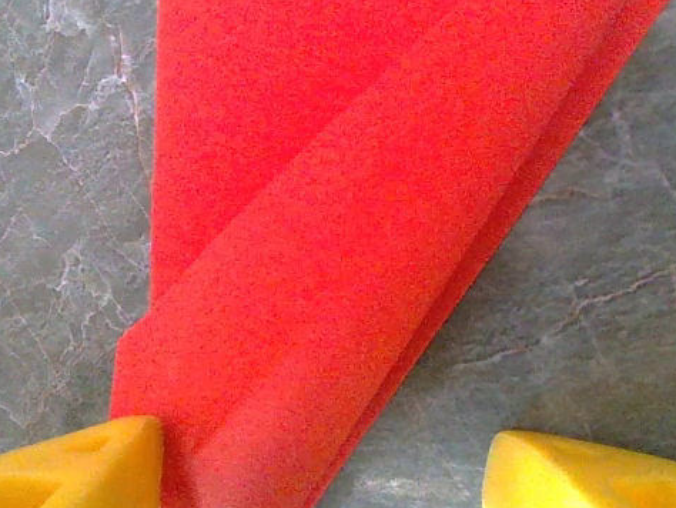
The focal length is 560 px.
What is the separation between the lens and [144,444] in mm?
84

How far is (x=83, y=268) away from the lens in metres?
0.130

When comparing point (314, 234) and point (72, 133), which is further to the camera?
point (72, 133)

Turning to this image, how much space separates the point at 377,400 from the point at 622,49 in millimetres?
65

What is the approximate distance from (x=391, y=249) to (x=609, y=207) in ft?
0.100

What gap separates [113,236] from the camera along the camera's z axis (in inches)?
4.86

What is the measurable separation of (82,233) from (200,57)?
56mm

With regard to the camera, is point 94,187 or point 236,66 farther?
point 94,187

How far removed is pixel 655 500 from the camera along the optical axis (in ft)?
0.240

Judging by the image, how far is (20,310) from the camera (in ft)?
0.478

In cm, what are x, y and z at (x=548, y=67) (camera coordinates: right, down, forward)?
(2.7, -2.4, 7.1)

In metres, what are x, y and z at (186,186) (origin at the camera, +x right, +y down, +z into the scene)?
(-0.028, -0.012, 0.100)

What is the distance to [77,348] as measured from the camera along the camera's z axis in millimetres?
137

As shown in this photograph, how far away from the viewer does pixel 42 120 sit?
12.8cm

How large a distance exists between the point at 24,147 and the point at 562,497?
0.437 ft

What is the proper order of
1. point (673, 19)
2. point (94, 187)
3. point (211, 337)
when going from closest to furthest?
point (673, 19) < point (211, 337) < point (94, 187)

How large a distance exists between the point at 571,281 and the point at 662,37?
0.112 feet

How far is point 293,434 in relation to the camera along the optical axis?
0.294ft

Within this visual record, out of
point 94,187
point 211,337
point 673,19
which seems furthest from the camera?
point 94,187

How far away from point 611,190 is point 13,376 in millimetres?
154

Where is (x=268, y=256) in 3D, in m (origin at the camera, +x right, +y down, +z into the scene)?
(-0.011, 0.000, 0.085)

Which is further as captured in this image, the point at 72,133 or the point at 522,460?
the point at 72,133

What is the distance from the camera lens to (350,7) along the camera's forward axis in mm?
84
